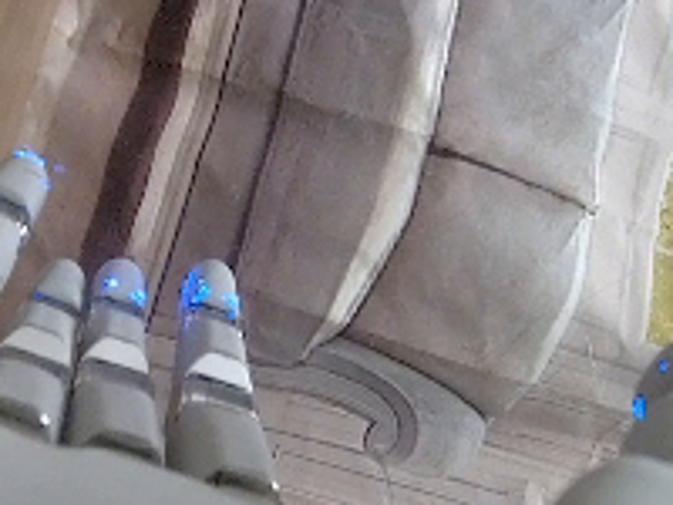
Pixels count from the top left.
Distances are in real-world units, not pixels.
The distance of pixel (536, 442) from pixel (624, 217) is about 188 millimetres.
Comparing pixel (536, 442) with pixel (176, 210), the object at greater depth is pixel (536, 442).
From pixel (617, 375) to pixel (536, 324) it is 82 millimetres.
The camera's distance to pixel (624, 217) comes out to 651 millimetres.
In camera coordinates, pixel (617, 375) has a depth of 643 millimetres.
